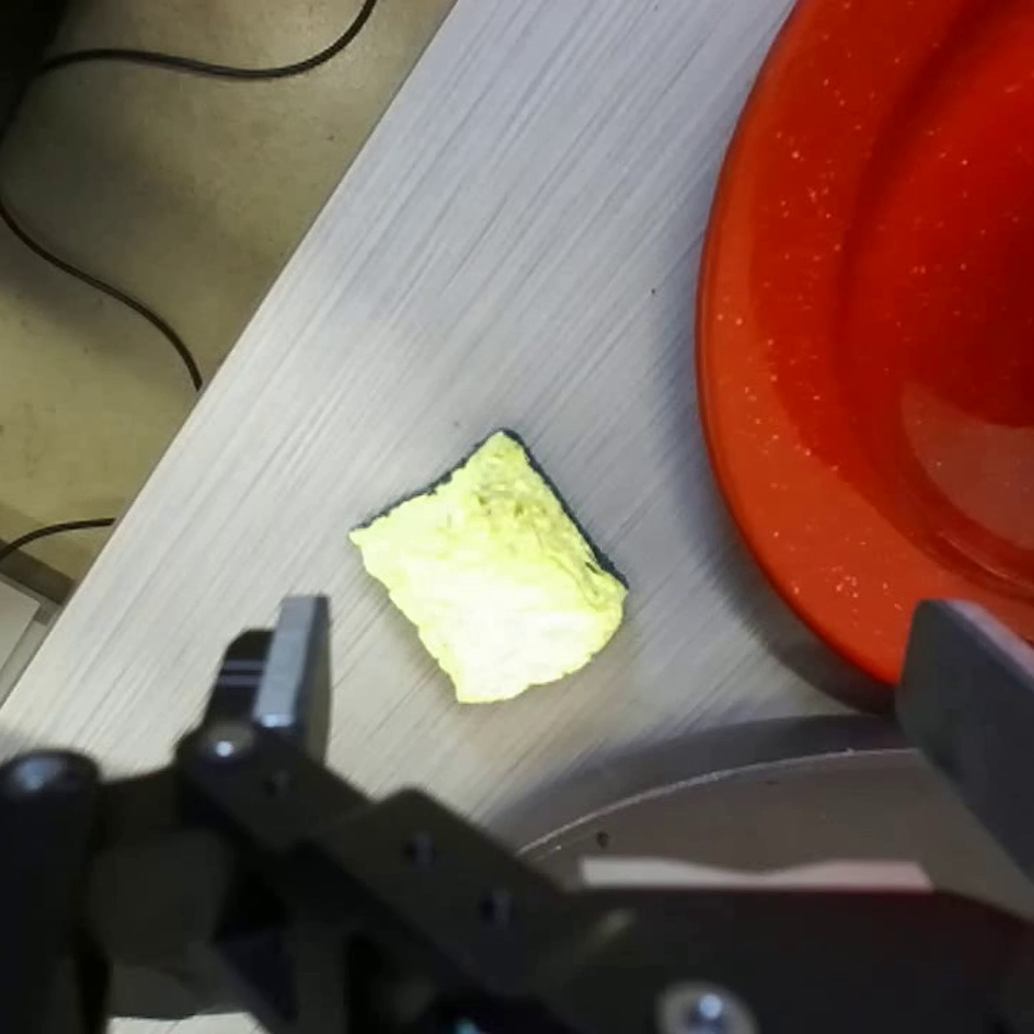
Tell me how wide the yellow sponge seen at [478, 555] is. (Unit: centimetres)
5.2 cm
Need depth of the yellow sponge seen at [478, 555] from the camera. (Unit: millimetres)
276 mm
